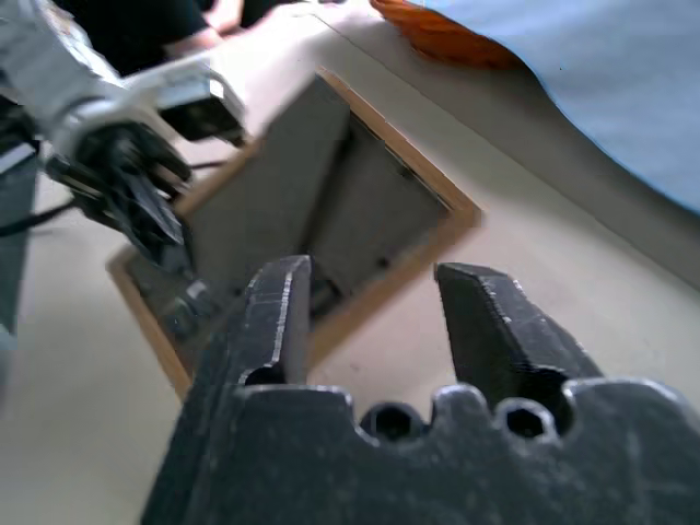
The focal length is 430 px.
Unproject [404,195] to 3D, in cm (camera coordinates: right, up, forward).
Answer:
(2.6, 2.9, 19.0)

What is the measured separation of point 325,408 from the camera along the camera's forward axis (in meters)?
0.062

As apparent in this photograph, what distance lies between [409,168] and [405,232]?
30mm

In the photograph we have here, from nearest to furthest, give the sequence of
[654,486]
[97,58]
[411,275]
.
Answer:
[654,486], [411,275], [97,58]

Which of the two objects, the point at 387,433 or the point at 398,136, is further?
the point at 398,136

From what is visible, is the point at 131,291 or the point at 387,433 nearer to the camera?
the point at 387,433

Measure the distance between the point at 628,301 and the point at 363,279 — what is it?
0.151 metres

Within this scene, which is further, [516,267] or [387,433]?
[516,267]

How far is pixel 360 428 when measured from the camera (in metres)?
0.059

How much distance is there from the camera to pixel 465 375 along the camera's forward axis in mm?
89

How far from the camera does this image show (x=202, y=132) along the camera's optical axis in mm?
253

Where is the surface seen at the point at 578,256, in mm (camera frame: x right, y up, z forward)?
(136, 3, 249)

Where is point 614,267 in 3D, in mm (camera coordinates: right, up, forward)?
(152, -3, 241)

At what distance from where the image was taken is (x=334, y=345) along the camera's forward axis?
0.590 ft

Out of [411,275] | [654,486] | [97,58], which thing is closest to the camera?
[654,486]

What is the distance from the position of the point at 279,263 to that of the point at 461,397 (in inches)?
1.98

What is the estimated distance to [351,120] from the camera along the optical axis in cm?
21.3

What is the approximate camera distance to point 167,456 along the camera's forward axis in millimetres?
63

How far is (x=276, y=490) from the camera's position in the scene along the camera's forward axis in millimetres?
52

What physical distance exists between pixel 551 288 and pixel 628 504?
0.693ft

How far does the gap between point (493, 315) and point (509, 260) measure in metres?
0.196

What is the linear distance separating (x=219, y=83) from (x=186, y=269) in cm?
10.5

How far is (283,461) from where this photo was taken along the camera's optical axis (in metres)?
0.055
